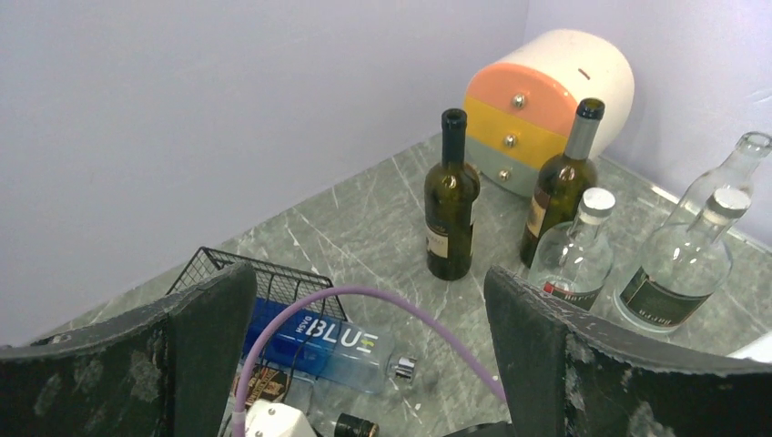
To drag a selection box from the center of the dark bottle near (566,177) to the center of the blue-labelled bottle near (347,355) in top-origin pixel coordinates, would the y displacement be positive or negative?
positive
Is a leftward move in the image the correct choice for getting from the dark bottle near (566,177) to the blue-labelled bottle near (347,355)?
yes
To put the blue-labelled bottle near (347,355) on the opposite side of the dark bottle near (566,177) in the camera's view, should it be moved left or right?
right
